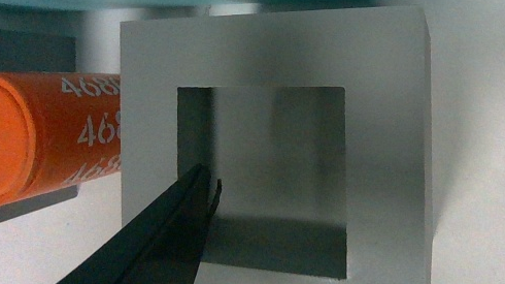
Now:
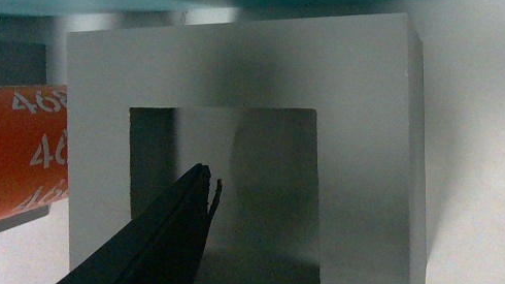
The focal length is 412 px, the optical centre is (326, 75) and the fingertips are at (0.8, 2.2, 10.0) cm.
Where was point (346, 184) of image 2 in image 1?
[371, 153]
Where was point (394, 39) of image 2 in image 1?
[411, 27]
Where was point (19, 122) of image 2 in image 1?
[67, 104]
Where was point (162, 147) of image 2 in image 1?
[205, 121]
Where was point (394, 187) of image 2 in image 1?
[413, 156]
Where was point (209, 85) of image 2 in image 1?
[248, 67]
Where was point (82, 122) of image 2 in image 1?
[135, 100]
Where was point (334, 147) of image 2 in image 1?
[359, 120]
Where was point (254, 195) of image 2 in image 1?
[286, 164]
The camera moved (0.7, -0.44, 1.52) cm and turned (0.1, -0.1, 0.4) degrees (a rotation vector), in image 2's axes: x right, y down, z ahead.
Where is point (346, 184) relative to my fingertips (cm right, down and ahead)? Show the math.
Match in image 1: (371, 153)
Lens distortion: small
Without the rotation = (371, 153) rotated by (-0.1, 0.1, -0.4) degrees = (372, 153)
Shift in y = 153 - 184 = -31 px
Pixels from centre = 153 - 75 = 78 px
Depth = (focal length * move down - pixels from centre * move ahead) / shift = (412 * (-0.44) - 78 * 1.52) / (-31) = (-181.28 - 118.56) / (-31) = -299.84 / (-31) = 9.7 cm
Right of the camera = (x - centre x) * depth / focal length = (346 - 326) * 9.7 / 412 = 0.5 cm
Down from the camera = (y - centre y) * depth / focal length = (184 - 75) * 9.7 / 412 = 2.6 cm
From the fingertips = (right, down, depth) - fingertips = (0.5, 2.6, 9.7) - (0.8, 2.2, 10.0) = (-0.3, 0.4, -0.3) cm
Between the fingers? yes
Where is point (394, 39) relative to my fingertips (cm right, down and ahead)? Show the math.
Match in image 1: (411, 27)
Lens distortion: small
Without the rotation = (411, 27) rotated by (-0.1, 0.1, -0.4) degrees = (411, 27)
Shift in x = 411 - 394 = 17 px
Pixels from centre = 411 - 326 = 85 px
Depth = (focal length * move right - pixels from centre * move ahead) / shift = (412 * 0.7 - 85 * 1.52) / 17 = (288.4 - 129.2) / 17 = 159.2 / 17 = 9.4 cm
Right of the camera = (x - centre x) * depth / focal length = (394 - 326) * 9.4 / 412 = 1.6 cm
Down from the camera = (y - centre y) * depth / focal length = (39 - 75) * 9.4 / 412 = -0.8 cm
From the fingertips = (right, down, depth) - fingertips = (1.6, -0.8, 9.4) - (0.8, 2.2, 10.0) = (0.8, -3.0, -0.6) cm
Between the fingers? no
